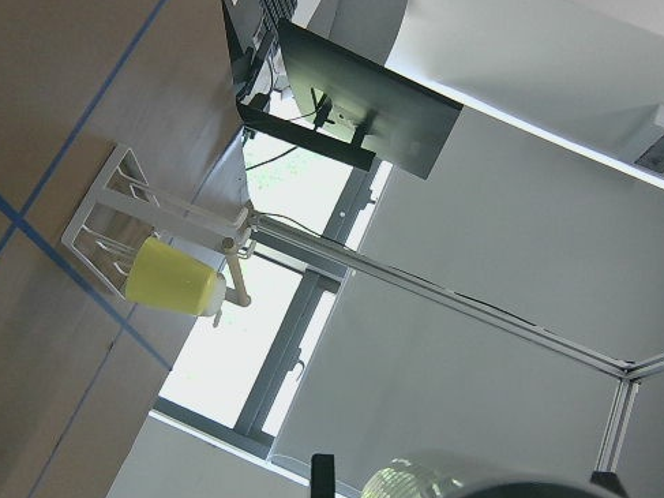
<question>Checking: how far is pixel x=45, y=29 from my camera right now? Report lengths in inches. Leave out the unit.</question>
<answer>20.6</answer>
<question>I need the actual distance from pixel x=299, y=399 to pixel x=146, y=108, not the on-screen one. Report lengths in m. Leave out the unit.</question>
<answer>1.967</answer>
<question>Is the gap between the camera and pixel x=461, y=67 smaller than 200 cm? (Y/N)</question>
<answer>N</answer>
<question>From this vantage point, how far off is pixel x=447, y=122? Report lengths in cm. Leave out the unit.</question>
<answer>104.5</answer>
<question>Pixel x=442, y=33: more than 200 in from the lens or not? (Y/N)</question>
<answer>N</answer>
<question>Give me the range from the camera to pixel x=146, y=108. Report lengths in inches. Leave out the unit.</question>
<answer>29.7</answer>
